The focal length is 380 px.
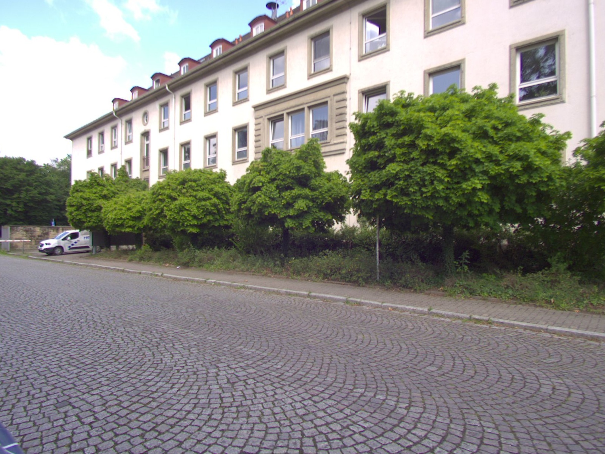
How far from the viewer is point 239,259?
1505 cm

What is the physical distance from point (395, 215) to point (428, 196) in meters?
1.88

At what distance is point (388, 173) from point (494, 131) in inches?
90.6

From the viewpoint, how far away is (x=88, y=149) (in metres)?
37.9

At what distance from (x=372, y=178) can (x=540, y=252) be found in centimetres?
528

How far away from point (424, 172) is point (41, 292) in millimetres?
9798

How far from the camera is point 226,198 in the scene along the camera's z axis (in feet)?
56.0

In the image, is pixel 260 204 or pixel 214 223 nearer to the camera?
pixel 260 204

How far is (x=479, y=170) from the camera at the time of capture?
807 centimetres

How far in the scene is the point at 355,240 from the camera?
1562cm

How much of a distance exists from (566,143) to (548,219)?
2.03 metres

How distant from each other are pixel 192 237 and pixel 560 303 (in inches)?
556

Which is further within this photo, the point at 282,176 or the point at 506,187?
the point at 282,176

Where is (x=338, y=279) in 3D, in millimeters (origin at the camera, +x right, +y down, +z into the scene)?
(1076, 1544, 11435)

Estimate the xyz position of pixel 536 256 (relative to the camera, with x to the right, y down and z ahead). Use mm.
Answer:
(6192, 756, 10439)

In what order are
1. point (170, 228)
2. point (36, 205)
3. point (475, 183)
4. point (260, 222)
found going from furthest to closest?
1. point (36, 205)
2. point (170, 228)
3. point (260, 222)
4. point (475, 183)

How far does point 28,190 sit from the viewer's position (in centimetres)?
7065

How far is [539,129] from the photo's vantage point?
26.8 ft

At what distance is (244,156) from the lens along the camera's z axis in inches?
866

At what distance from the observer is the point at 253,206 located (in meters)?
13.3

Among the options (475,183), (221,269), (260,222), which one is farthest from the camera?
(221,269)

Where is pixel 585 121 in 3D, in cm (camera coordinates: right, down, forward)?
(858, -312, 1206)

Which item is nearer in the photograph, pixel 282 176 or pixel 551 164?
pixel 551 164
